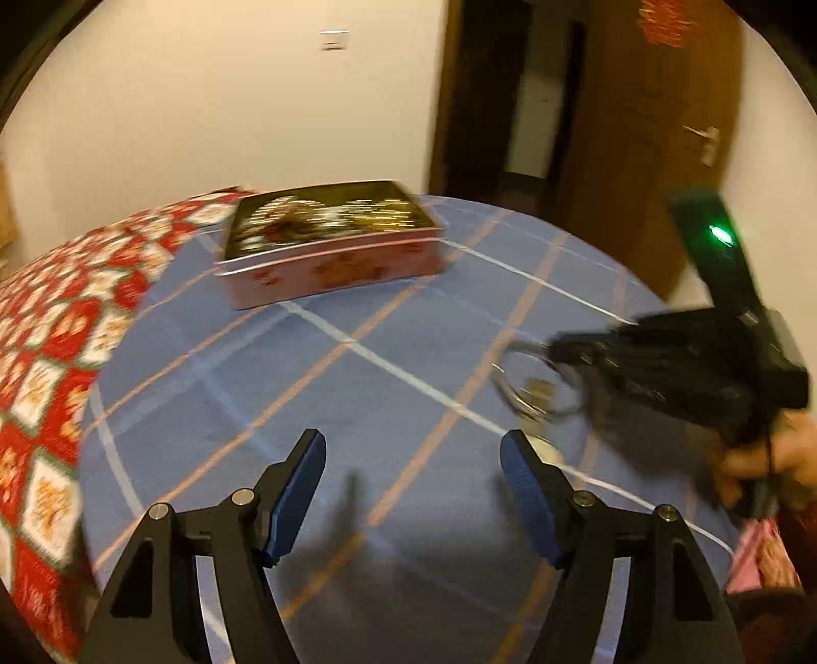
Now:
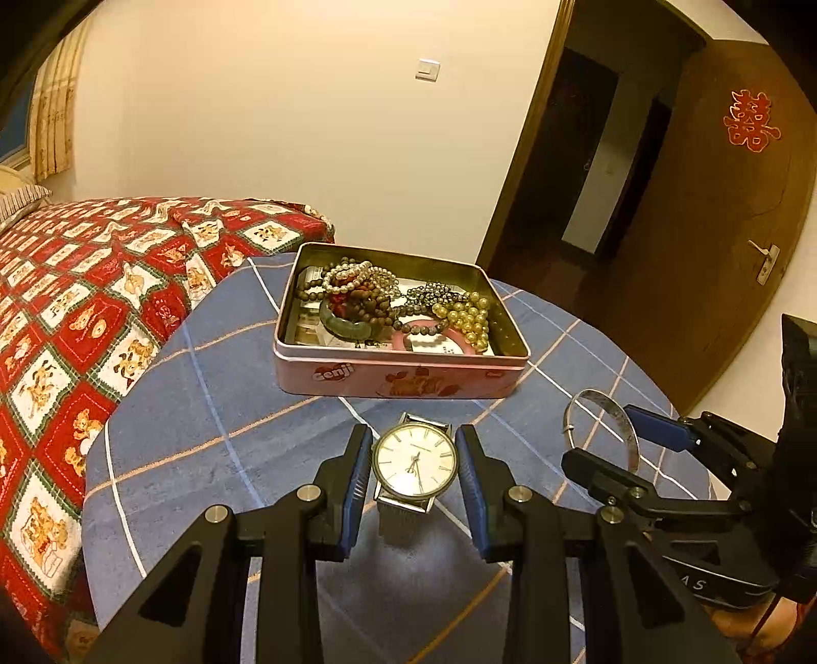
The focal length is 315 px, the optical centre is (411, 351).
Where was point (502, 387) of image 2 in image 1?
[428, 261]
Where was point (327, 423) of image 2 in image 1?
[274, 321]
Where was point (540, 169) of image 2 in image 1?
[471, 109]
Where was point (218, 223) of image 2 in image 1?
[167, 218]
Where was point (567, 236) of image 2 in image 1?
[511, 167]
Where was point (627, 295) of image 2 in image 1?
[579, 206]
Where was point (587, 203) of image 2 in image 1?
[525, 132]
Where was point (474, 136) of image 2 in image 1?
[392, 89]
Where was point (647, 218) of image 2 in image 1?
[583, 130]
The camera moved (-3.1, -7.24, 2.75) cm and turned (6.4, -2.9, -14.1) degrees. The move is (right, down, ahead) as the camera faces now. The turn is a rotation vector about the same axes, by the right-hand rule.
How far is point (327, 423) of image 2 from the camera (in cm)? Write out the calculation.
Same point in image 1: (274, 321)
Lens distortion: too large to triangulate
Estimated depth ≈ 21.1 cm
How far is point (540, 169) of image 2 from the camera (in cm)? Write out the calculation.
Same point in image 1: (471, 109)
Lens distortion: too large to triangulate
Estimated depth ≈ 237.0 cm
